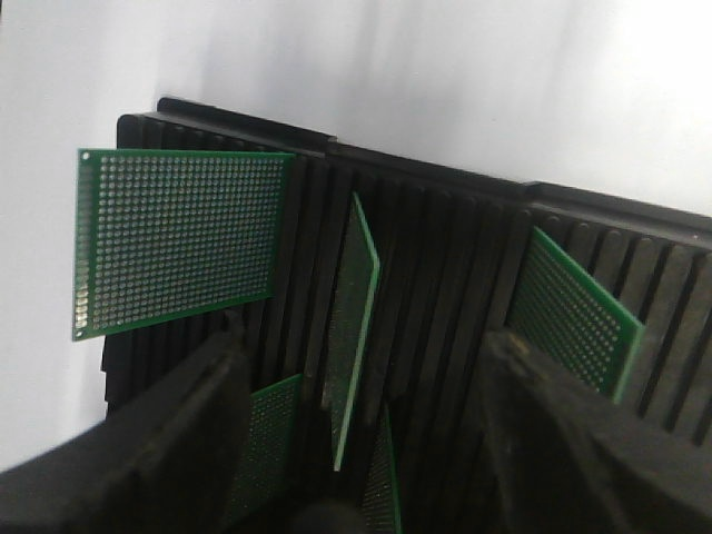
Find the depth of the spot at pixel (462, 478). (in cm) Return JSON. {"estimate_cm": 20.7}
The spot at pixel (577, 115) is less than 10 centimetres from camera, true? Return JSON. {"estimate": false}
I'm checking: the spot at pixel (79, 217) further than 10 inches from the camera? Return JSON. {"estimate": false}
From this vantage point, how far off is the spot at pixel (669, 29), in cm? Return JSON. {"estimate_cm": 19.2}
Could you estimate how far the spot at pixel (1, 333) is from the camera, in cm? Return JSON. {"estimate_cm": 31.8}
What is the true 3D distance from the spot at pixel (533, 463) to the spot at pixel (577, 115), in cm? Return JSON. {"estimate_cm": 15.0}
